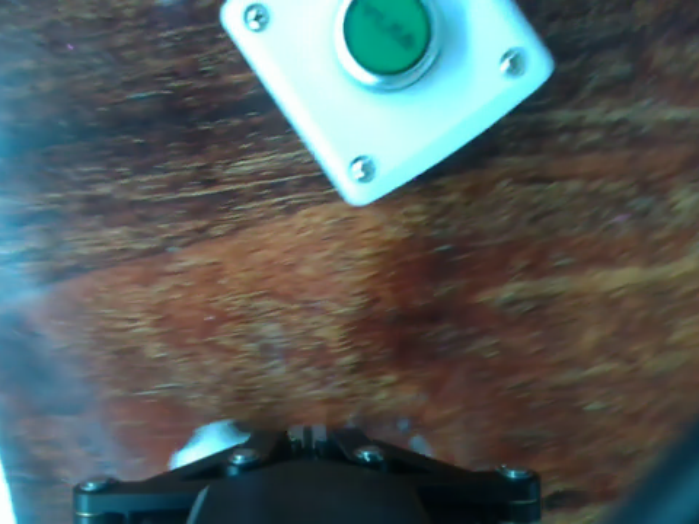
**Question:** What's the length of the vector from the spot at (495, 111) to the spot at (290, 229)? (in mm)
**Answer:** 105 mm

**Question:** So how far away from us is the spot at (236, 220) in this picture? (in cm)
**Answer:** 26.6 cm

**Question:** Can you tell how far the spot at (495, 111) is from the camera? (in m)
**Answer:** 0.189 m

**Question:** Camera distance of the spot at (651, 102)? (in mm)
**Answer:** 260 mm

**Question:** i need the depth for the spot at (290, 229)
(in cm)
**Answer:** 26.6 cm

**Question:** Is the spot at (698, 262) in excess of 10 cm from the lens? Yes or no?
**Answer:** yes

